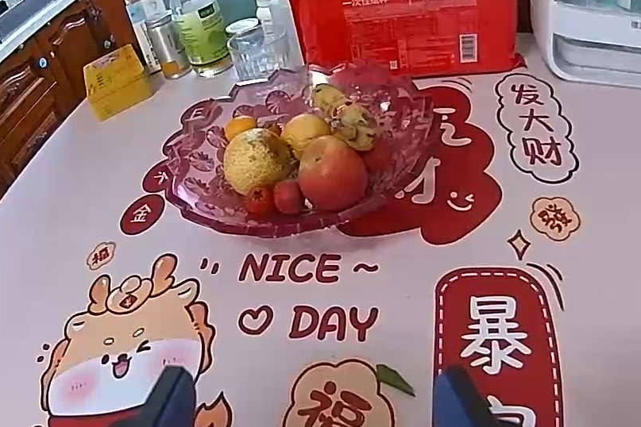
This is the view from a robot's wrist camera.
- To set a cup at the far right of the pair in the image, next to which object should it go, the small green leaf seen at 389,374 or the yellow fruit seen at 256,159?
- the small green leaf
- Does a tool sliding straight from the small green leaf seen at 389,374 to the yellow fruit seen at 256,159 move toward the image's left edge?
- yes
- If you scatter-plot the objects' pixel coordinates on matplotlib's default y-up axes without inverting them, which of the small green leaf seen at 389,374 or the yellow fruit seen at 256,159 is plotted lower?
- the yellow fruit
